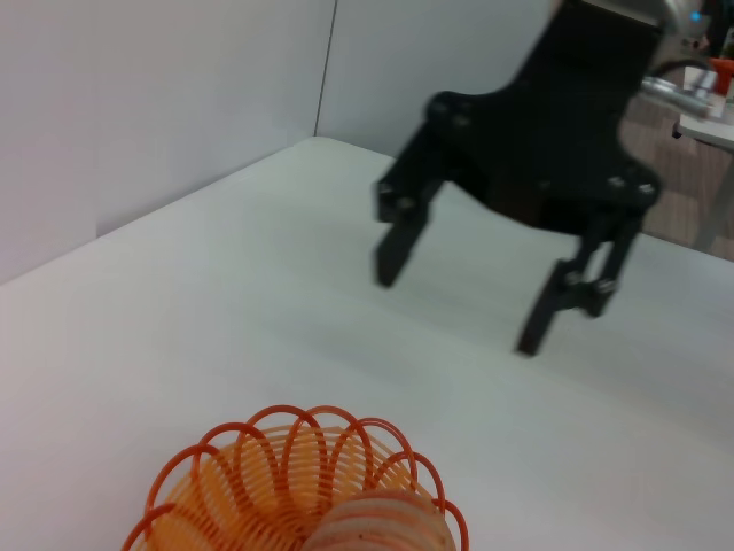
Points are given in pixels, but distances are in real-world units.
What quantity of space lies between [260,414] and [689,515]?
0.818 ft

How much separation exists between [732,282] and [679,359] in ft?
0.639

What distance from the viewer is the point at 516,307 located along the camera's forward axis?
568 mm

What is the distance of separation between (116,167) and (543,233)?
0.413 meters

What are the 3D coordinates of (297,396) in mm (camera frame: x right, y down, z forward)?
(-37, 72, 426)

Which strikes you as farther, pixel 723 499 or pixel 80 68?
pixel 80 68

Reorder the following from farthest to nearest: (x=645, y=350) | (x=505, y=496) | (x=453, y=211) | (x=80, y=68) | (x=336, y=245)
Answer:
(x=453, y=211)
(x=336, y=245)
(x=645, y=350)
(x=80, y=68)
(x=505, y=496)

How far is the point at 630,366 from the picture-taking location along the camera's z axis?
520 mm

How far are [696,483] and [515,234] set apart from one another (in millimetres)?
327

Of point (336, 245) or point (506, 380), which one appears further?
point (336, 245)

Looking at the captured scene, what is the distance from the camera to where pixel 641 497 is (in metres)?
0.401

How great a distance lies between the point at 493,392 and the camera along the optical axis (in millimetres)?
463

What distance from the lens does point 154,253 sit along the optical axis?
54.5cm

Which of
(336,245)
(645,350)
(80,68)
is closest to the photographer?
(80,68)

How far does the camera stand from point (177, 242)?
0.566 m

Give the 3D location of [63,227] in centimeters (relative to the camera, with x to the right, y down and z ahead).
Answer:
(-21.4, -3.7, 51.0)

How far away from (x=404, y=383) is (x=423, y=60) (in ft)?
1.566

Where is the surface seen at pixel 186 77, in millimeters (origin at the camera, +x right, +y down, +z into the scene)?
(-142, -166, 578)

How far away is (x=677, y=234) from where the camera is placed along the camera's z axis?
236.8 cm

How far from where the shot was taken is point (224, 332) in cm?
47.0

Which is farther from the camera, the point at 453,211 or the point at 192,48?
the point at 453,211

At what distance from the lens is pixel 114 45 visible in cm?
48.7

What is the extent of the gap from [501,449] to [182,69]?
385 millimetres
